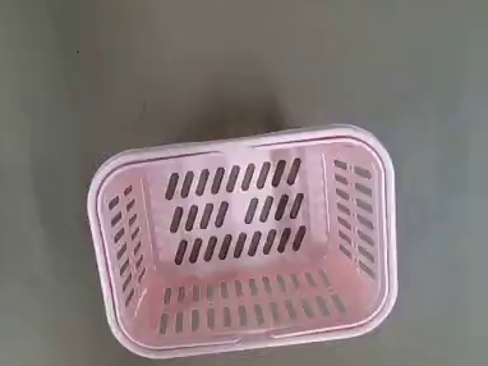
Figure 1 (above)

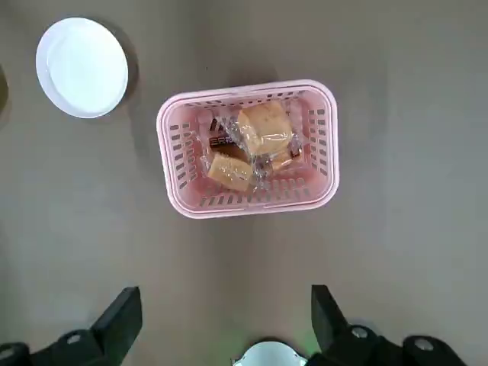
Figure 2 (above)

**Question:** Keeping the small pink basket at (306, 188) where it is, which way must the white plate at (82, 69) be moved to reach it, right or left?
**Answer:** Right

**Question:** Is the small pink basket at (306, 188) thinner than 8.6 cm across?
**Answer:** No

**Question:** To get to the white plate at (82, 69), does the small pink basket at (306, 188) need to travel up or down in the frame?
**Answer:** Up

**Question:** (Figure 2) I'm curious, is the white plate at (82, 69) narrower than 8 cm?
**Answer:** No

